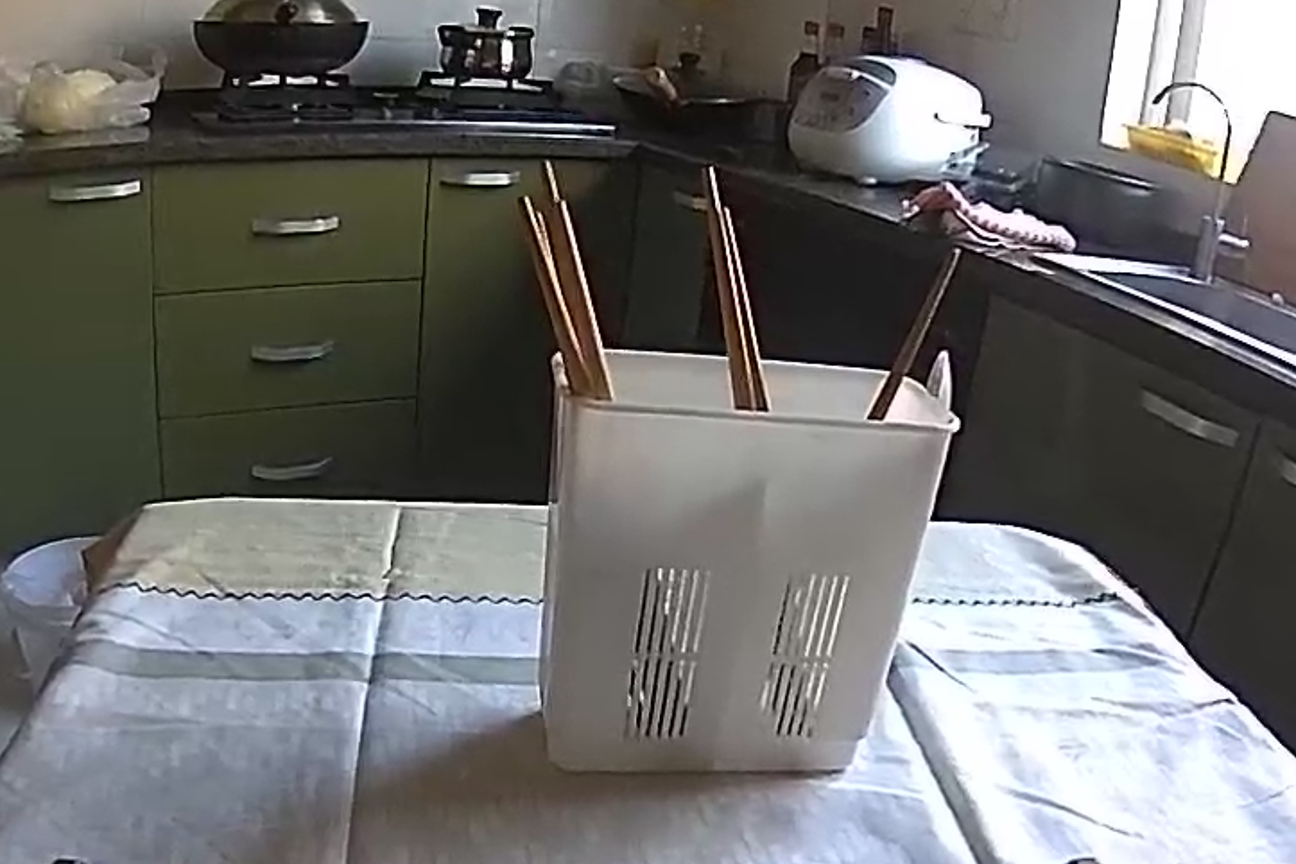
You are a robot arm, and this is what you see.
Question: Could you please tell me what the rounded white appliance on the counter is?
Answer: It looks like a rice cooker.

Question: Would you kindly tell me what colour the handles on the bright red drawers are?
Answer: The drawers are green; their handles are silver.

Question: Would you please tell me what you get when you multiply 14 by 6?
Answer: Multiplying 14 by 6 gives 84.

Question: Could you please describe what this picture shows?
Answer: A white slotted container holding several thin wooden sticks, probably chopsticks, stands on a cloth-covered table in a kitchen with a stove, cabinets and a sink behind it.

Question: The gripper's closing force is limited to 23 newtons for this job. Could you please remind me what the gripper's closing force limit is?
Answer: The closing force limit is 23 newtons.

Question: Would the white holder located at (746, 570) make it through a 9.1 centimetres-wide passage? Return a boolean.
Answer: False

